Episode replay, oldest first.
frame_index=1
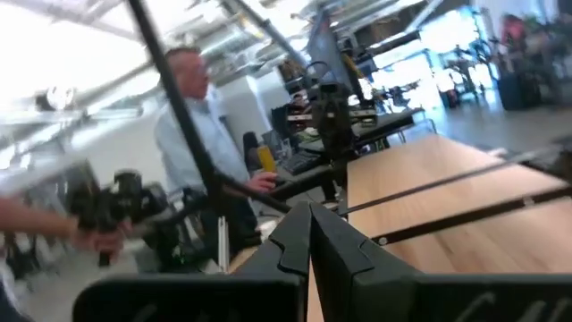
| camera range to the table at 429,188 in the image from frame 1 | 0.4 m |
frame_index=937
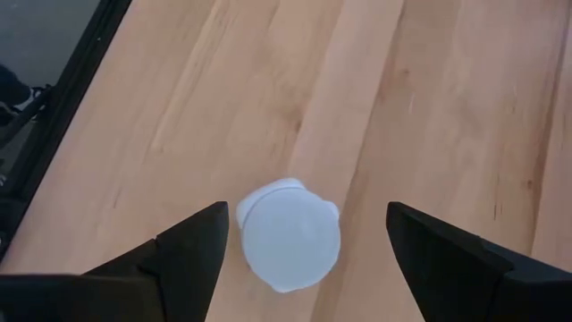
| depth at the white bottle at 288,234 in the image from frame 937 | 0.1 m |
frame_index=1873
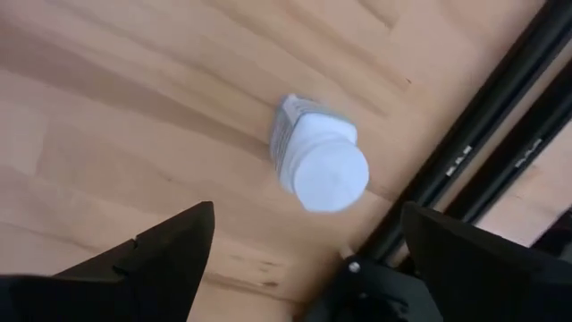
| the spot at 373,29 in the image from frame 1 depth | 4.4 m |
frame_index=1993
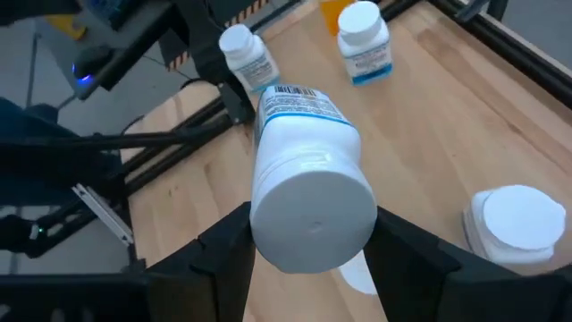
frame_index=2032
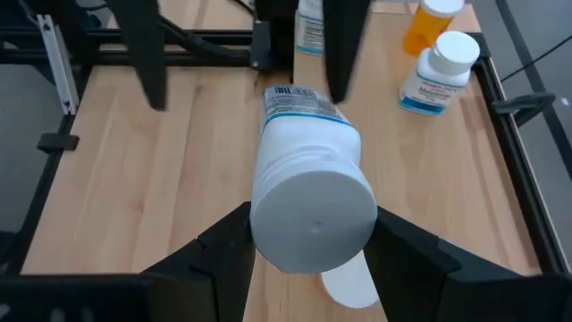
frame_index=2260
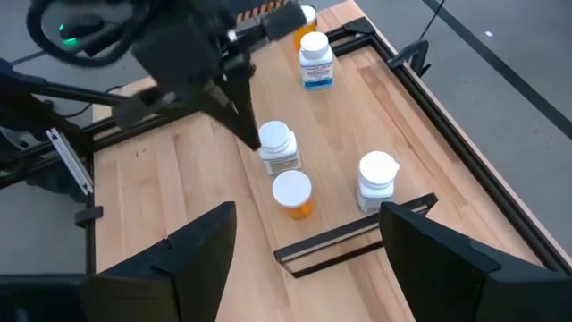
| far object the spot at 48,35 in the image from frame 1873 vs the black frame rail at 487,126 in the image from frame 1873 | the black frame rail at 487,126 in the image from frame 1873 |
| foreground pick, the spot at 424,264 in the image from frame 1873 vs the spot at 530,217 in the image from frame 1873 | the spot at 424,264 in the image from frame 1873 |
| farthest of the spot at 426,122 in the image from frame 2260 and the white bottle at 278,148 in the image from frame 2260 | the spot at 426,122 in the image from frame 2260 |
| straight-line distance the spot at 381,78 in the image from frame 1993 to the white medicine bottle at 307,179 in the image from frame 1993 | 0.3 m |
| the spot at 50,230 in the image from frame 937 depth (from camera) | 0.2 m |
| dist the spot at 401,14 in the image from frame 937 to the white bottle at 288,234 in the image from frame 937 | 0.2 m |
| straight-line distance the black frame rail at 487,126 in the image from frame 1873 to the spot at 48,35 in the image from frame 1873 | 0.3 m |
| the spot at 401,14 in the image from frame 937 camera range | 0.2 m |
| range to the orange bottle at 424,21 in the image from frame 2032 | 0.3 m |
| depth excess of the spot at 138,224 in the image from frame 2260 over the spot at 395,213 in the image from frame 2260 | 0.5 m |
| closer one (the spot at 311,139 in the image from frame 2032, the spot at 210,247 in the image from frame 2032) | the spot at 210,247 in the image from frame 2032 |
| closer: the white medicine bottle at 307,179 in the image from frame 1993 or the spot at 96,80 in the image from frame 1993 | the white medicine bottle at 307,179 in the image from frame 1993 |
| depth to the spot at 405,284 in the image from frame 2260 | 0.1 m |
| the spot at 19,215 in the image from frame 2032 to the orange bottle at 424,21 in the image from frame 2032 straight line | 0.6 m |
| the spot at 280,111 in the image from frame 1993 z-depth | 0.1 m |
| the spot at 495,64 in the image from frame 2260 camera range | 1.6 m |
